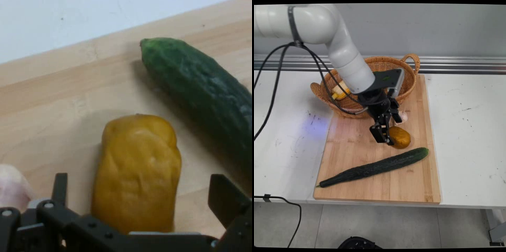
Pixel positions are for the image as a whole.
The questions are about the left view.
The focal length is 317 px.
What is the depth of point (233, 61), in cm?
26.4
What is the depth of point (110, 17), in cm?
28.0
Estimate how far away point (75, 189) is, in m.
0.242
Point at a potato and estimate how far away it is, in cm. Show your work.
Pixel: (137, 170)
Edge pixels: (97, 169), (179, 179)
Size in the image = sqrt((179 - 97)**2 + (179 - 169)**2) = 83 px
Physical size ~ 5.1 cm
Depth = focal length * physical size / size in the image = 317 * 5.1 / 83 = 19.5 cm
